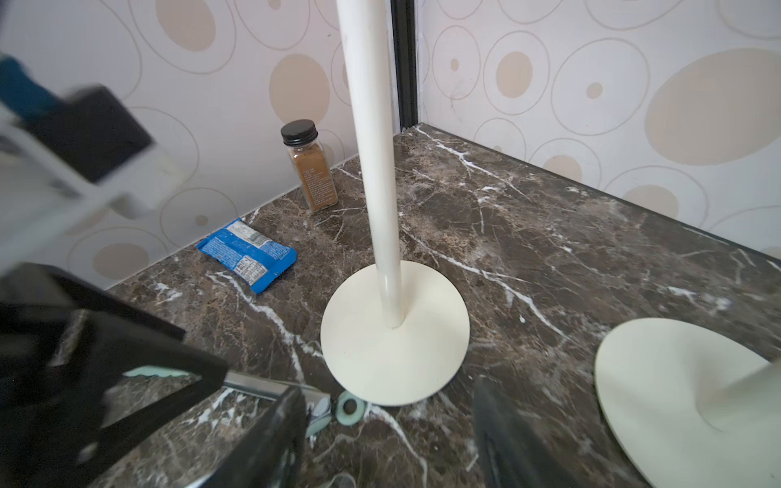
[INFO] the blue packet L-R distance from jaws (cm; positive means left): 16.8
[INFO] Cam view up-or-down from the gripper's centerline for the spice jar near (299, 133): up
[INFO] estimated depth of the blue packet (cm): 32.8
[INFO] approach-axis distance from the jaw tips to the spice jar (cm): 27.8
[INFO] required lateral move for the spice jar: left
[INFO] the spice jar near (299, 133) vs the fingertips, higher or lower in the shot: higher
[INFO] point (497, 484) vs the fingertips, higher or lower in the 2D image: lower
